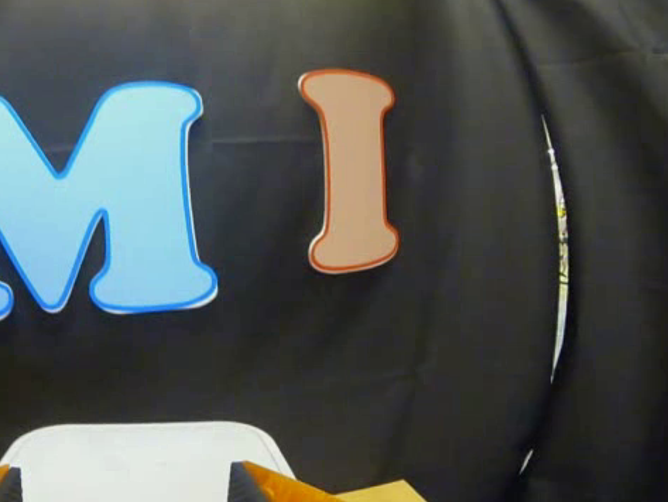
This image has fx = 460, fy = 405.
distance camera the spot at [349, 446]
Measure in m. roughly 0.637 m
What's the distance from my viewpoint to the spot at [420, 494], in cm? roughly 69.0 cm
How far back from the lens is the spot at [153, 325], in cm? roughly 46.2 cm
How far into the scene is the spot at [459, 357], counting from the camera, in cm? roughly 67.3 cm
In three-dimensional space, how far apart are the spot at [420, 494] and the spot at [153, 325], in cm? roughly 58.5 cm
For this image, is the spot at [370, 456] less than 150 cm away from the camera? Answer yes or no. yes
